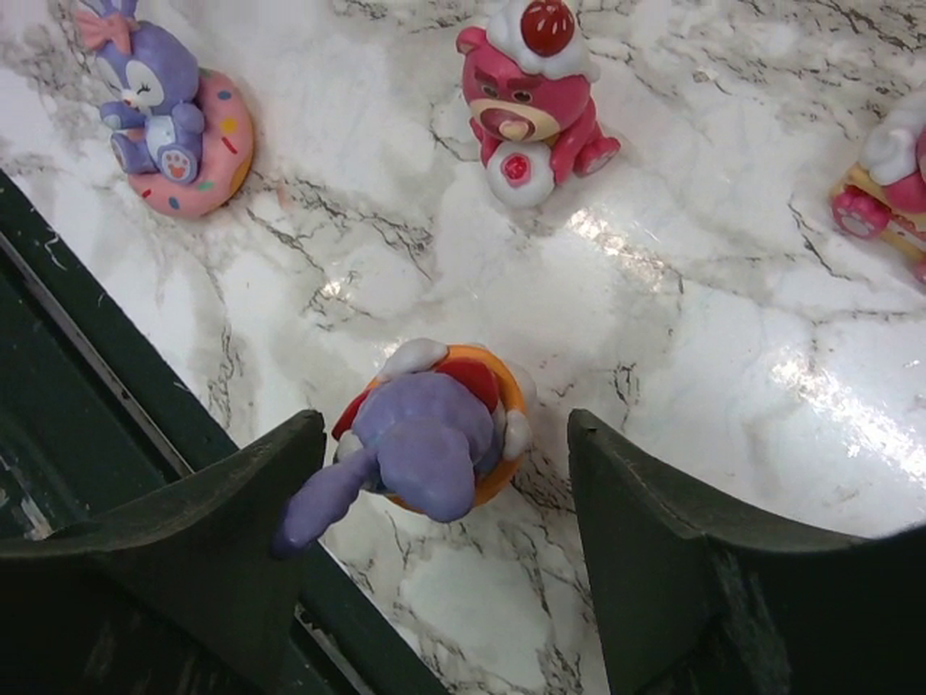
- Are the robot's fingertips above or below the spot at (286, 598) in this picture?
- Above
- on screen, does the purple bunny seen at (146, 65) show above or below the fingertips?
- Above
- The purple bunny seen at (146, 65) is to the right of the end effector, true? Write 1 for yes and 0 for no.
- 0
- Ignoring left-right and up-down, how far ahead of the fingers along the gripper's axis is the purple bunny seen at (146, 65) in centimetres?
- Approximately 12.6cm
